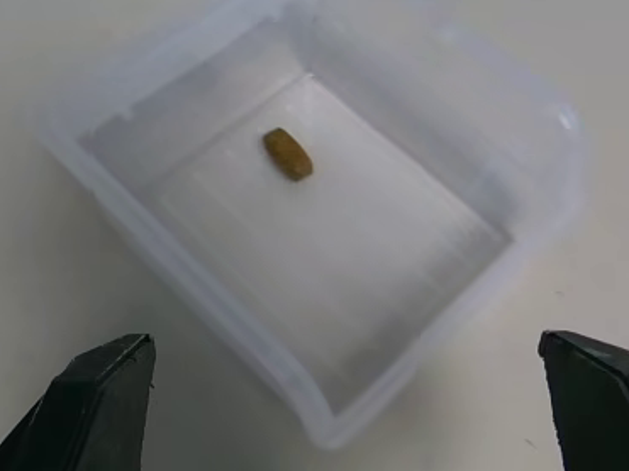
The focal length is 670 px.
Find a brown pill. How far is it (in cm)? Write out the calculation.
Pixel: (290, 156)
Opposite edges: (266, 133), (308, 175)
Size in the image = sqrt((308 - 266)^2 + (175 - 133)^2) = 59 px
Real size: about 2.0 cm
Depth = focal length * real size / size in the image = 670 * 2.0 / 59 = 22.7 cm
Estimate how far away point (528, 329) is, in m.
0.19
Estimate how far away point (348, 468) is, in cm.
17.3
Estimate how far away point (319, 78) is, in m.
0.23
